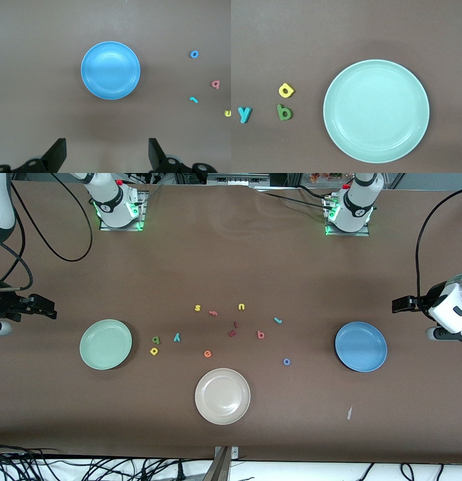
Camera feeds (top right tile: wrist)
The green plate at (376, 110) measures 20.0 cm across.
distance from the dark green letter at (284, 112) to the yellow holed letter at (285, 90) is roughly 4.5 cm
